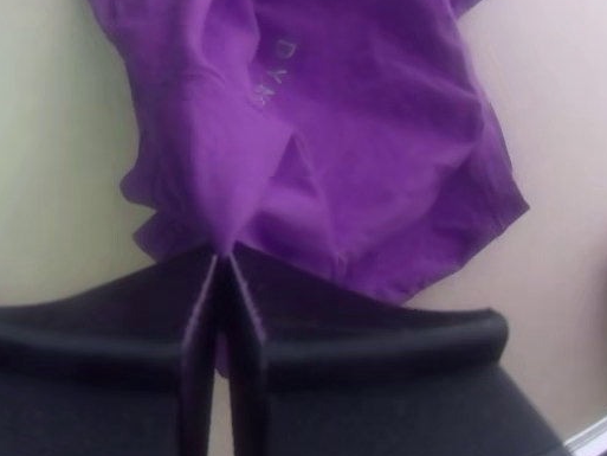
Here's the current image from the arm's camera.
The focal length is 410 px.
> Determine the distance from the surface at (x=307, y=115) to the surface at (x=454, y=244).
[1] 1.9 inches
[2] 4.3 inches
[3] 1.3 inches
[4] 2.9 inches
2
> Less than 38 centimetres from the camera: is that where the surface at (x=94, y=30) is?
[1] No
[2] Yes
2
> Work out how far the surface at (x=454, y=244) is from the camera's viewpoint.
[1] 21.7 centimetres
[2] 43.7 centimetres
1
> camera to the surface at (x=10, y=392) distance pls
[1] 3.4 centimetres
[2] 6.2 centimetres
1
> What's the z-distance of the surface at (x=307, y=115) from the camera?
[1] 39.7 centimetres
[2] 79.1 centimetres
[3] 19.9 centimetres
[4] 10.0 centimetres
3
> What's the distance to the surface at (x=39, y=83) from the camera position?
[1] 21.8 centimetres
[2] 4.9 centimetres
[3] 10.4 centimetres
1
